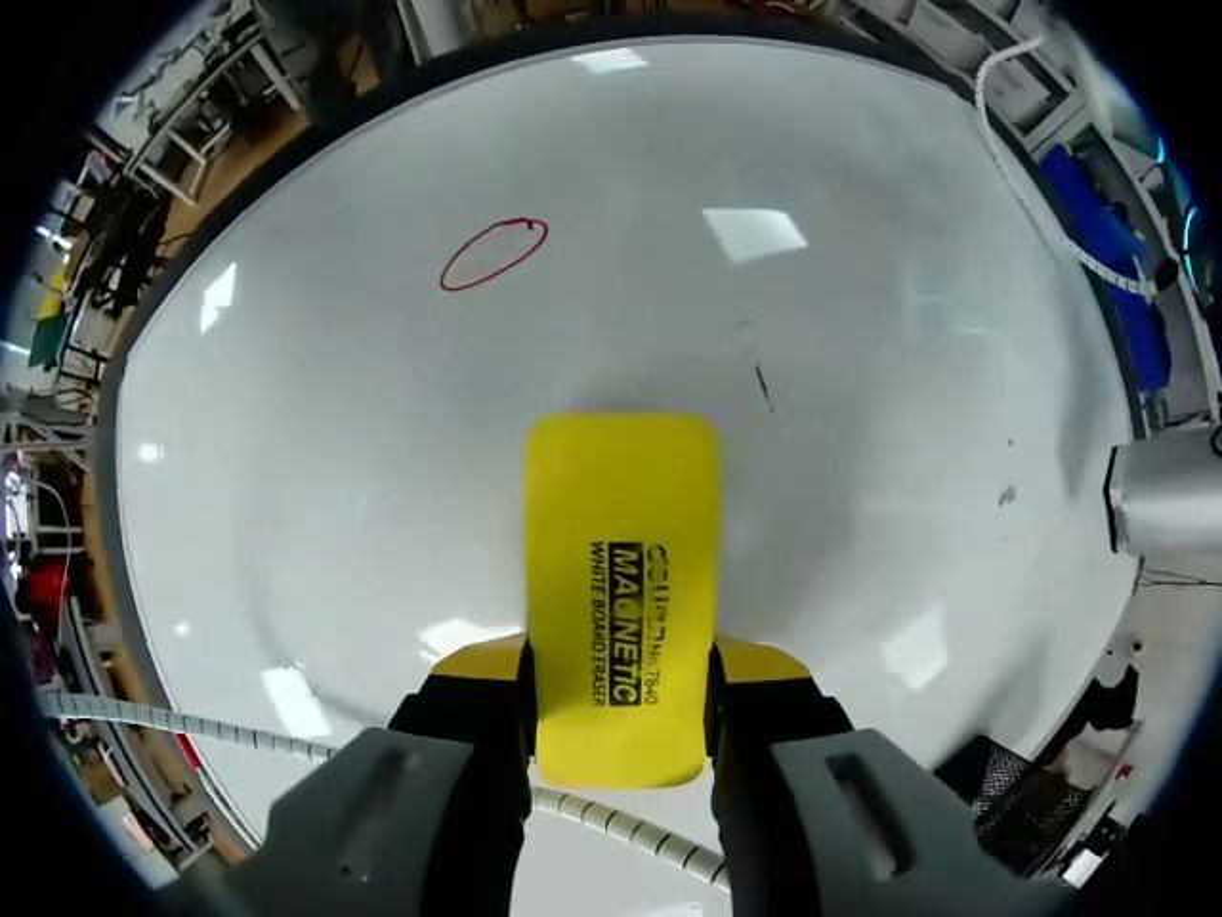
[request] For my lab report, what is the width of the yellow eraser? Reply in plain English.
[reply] The width across the yellow eraser works out to 0.045 m.
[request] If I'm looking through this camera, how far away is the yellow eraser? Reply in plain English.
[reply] The yellow eraser has a depth from the camera of 0.094 m.
